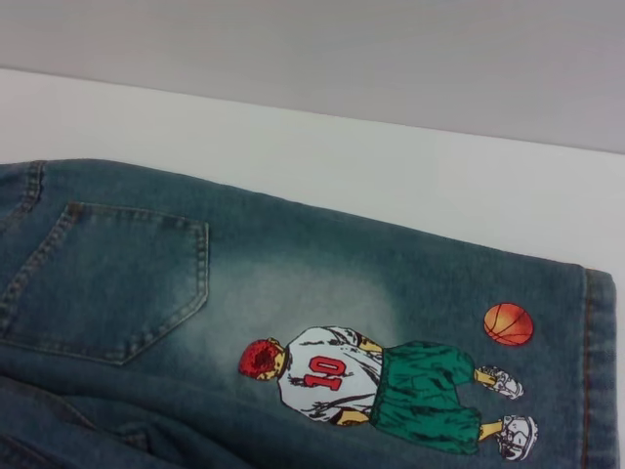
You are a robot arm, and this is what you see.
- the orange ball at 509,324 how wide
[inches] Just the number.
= 1.0
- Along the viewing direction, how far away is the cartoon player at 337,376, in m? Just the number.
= 0.337
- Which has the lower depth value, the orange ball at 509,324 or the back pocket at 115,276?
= orange ball
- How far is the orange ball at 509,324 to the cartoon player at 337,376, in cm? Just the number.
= 10.4
